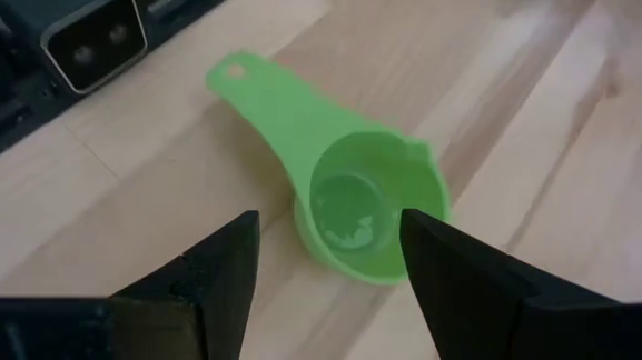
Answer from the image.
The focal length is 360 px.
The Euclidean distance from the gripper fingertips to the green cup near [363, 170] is 97 mm.
